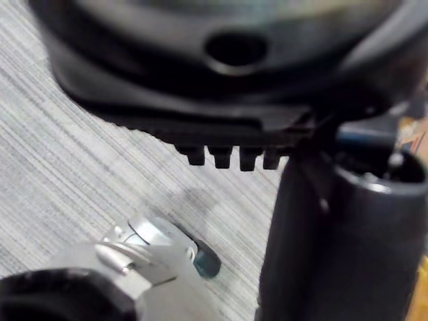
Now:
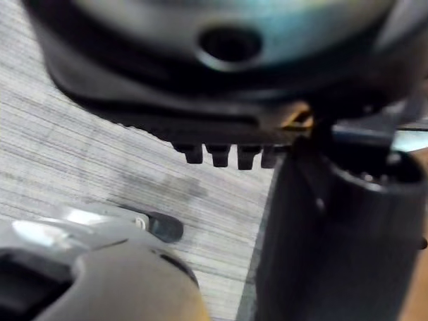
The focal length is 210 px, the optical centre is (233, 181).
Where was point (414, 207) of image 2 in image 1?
on the gripper
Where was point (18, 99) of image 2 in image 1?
hidden
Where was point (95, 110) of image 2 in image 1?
on the gripper
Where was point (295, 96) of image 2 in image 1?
on the gripper
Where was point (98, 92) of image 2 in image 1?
on the gripper
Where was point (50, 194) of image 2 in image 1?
[124, 190]
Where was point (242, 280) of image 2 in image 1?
out of view
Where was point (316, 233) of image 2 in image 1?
on the gripper
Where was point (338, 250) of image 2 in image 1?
on the gripper
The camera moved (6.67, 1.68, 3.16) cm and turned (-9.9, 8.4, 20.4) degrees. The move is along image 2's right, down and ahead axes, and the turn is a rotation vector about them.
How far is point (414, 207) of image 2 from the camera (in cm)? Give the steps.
Match in image 1: it moves with the camera, so can't triangulate
Estimated depth ≈ 4.6 cm
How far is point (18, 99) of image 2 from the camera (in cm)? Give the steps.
Match in image 1: hidden, so can't triangulate
Estimated depth ≈ 48.3 cm
